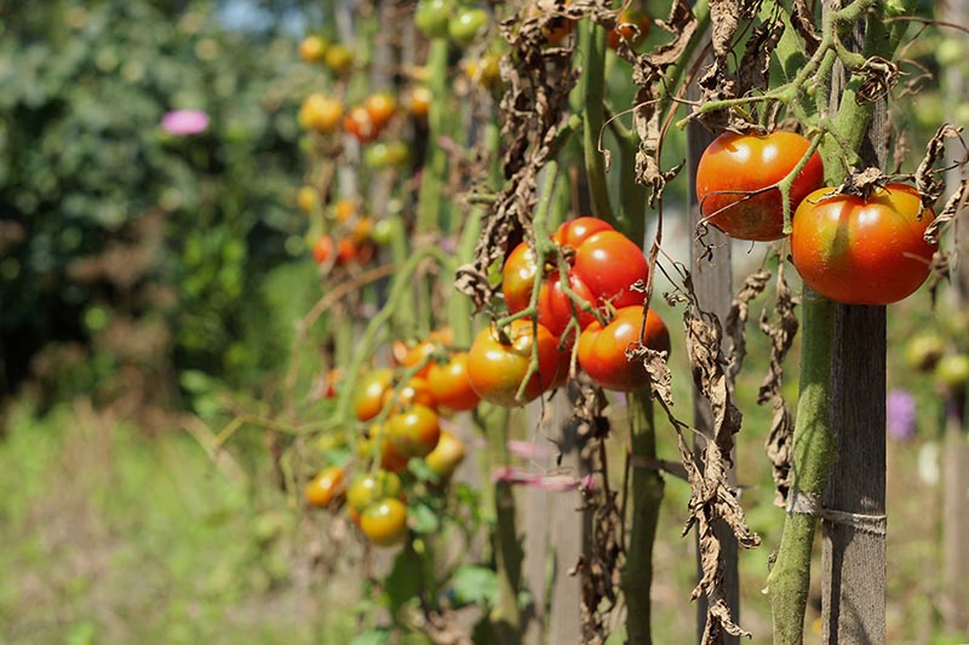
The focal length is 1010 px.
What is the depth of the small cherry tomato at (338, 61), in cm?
256.8
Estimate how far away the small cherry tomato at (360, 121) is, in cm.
238.7
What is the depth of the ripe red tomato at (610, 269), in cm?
100.7
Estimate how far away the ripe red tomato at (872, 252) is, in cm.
76.4
